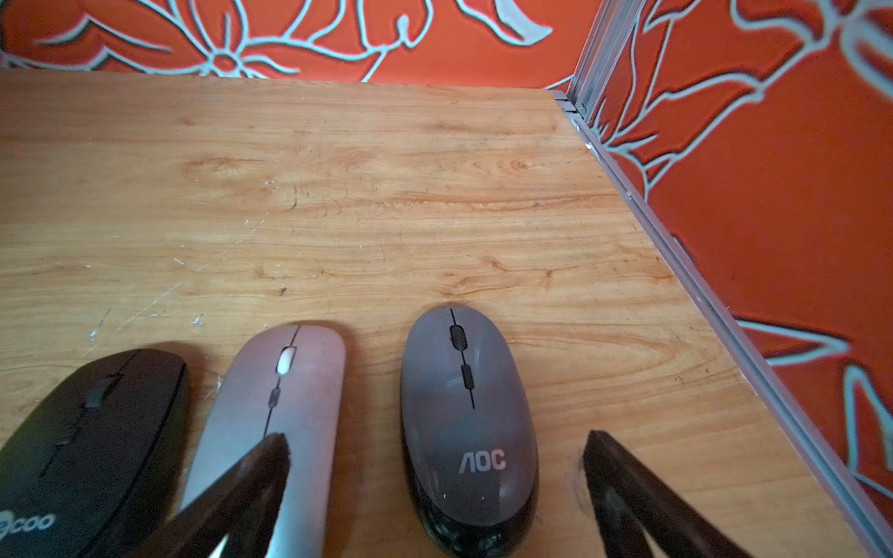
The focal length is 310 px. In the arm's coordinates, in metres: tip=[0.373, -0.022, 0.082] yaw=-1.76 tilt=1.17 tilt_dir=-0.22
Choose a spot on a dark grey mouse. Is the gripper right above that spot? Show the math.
Dark grey mouse: at (468, 415)
Where the gripper would land: (432, 477)
Gap right in the image ≈ 0.015 m
Gap up in the image ≈ 0.022 m
Image right, in the arm's axes = (cos(yaw), sin(yaw)) = (cos(-1.76), sin(-1.76)) = (-0.188, -0.982)
Image up, in the arm's axes = (-sin(yaw), cos(yaw)) = (0.982, -0.188)
Move = gap right · image right + gap up · image up = 0.015 · (-0.188, -0.982) + 0.022 · (0.982, -0.188) = (0.019, -0.019) m
New position = tip + move = (0.373, -0.022) + (0.019, -0.019) = (0.392, -0.041) m
Length of the move = √(0.019² + (-0.019)²) = 0.027 m
Lined up (within 0.02 m)? 0.027 ≥ 0.02, so no
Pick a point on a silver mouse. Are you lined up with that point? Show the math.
Silver mouse: at (285, 386)
Where the gripper would land: (432, 477)
Gap right in the image ≈ -0.069 m
Gap up in the image ≈ 0.033 m
Image right, in the arm's axes = (cos(yaw), sin(yaw)) = (cos(-1.76), sin(-1.76)) = (-0.188, -0.982)
Image up, in the arm's axes = (-sin(yaw), cos(yaw)) = (0.982, -0.188)
Move = gap right · image right + gap up · image up = -0.069 · (-0.188, -0.982) + 0.033 · (0.982, -0.188) = (0.045, 0.062) m
New position = tip + move = (0.373, -0.022) + (0.045, 0.062) = (0.418, 0.040) m
Length of the move = √(0.045² + 0.062²) = 0.077 m
Lined up (within 0.02 m)? 0.077 ≥ 0.02, so no
